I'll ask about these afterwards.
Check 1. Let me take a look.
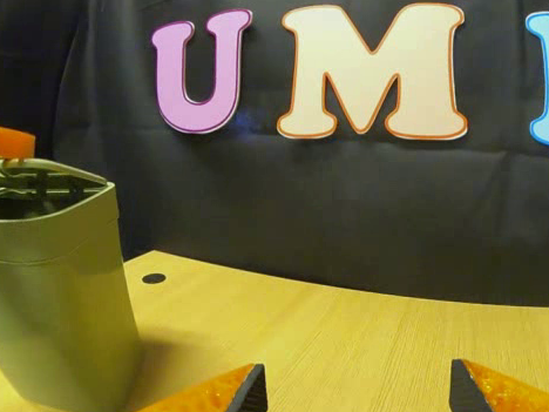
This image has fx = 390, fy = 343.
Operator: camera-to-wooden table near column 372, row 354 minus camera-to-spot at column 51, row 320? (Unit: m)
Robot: It's 0.177 m farther away.
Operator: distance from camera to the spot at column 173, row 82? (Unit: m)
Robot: Roughly 0.788 m.
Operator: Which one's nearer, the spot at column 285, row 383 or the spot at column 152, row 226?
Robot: That's the spot at column 285, row 383.
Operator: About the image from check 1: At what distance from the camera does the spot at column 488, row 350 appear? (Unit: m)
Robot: The spot at column 488, row 350 sits about 0.449 m away.
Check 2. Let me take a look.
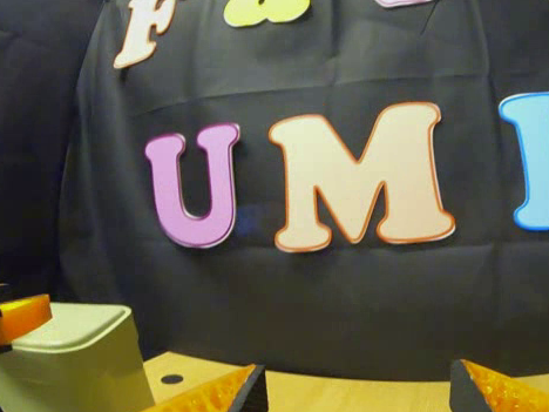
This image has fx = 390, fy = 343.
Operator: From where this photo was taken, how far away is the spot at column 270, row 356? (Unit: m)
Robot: 0.785 m or so.
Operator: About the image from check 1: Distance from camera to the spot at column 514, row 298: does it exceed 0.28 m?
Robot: yes
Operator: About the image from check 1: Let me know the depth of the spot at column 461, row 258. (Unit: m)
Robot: It's roughly 0.622 m from the lens.
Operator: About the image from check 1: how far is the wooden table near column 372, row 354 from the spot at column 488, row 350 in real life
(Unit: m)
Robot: About 0.177 m.
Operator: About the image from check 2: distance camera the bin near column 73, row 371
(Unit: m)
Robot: Maybe 0.313 m.
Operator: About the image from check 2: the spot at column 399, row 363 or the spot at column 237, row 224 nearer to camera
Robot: I'd say the spot at column 399, row 363.
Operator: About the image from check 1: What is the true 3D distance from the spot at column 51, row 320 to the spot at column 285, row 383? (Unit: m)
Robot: ~0.287 m
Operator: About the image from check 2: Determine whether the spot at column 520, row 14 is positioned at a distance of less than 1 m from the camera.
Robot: yes
